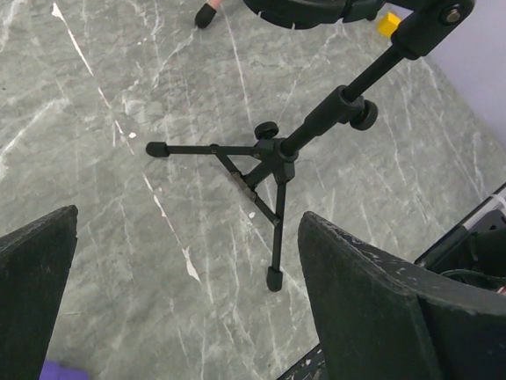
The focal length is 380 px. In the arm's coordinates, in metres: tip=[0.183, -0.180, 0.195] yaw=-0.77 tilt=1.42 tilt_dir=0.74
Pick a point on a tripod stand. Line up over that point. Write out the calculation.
Tripod stand: at (432, 21)
Where the gripper would land: (103, 301)
Gap right in the image ≈ 0.112 m
Gap up in the image ≈ 0.107 m
Image right, in the arm's axes = (cos(yaw), sin(yaw)) = (cos(-0.77), sin(-0.77)) = (0.718, -0.696)
Image up, in the arm's axes = (-sin(yaw), cos(yaw)) = (0.696, 0.718)
Move = gap right × image right + gap up × image up = 0.112 × (0.718, -0.696) + 0.107 × (0.696, 0.718) = (0.155, -0.001) m
New position = tip + move = (0.183, -0.180) + (0.155, -0.001) = (0.338, -0.181) m
Distance to move = √(0.155² + (-0.001)²) = 0.155 m
Already lined up (within 0.02 m)? 0.155 ≥ 0.02, so no
